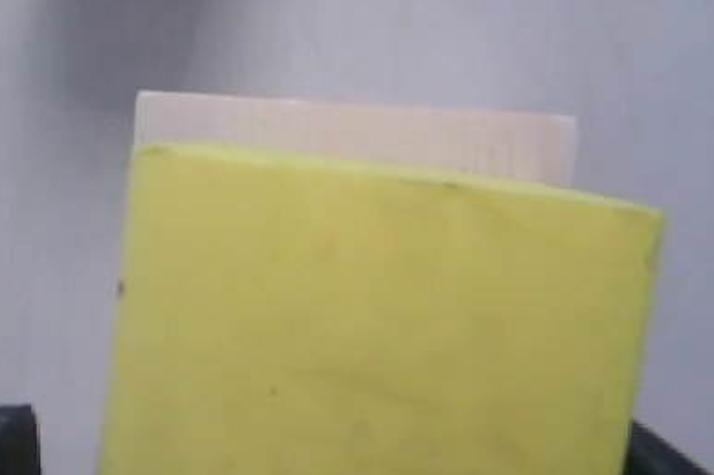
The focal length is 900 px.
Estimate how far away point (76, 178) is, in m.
0.242
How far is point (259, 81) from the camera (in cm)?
23.7
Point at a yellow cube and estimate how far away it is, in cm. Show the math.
Location: (377, 364)
Opposite edges: (112, 388), (621, 460)
Apparent size = sqrt((621 - 112)**2 + (460 - 388)**2) = 514 px
Physical size ~ 5.8 cm
Depth = focal length * physical size / apparent size = 900 * 5.8 / 514 = 10.2 cm
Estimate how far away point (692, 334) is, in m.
0.238
